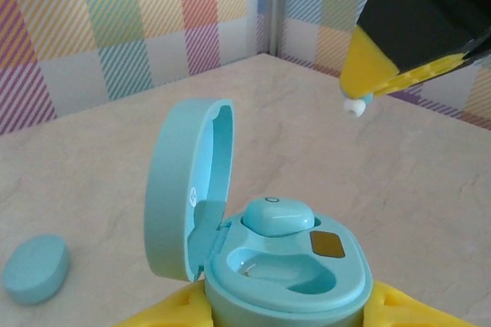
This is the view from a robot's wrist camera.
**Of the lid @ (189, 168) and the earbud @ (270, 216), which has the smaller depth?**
The lid is in front.

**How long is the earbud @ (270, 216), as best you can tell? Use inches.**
I make the earbud @ (270, 216) about 0.8 inches.

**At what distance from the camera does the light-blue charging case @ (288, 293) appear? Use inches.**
The light-blue charging case @ (288, 293) sits about 2.8 inches away.

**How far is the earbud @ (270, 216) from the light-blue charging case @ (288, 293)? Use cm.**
Roughly 3.2 centimeters.

